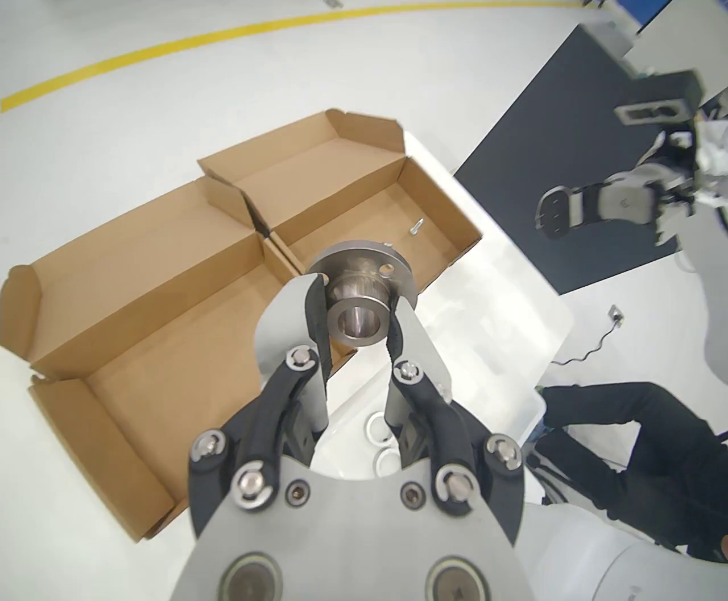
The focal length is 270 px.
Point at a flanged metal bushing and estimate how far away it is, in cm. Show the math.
Location: (367, 274)
Edge pixels: (349, 240), (383, 338)
Size in the image = sqrt((383 - 349)^2 + (338 - 240)^2) = 104 px
Actual size: about 4.8 cm
Distance from the camera = focal length * actual size / size in the image = 270 * 4.8 / 104 = 12.5 cm
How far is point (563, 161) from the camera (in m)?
0.912
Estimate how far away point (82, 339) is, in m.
0.303
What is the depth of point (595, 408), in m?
1.043
